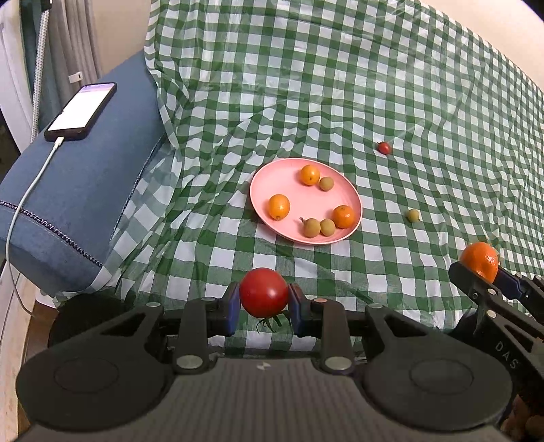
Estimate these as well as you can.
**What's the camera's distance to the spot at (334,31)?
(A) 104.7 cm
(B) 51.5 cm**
B

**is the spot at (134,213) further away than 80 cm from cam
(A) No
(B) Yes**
A

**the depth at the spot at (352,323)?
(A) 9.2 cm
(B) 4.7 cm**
A

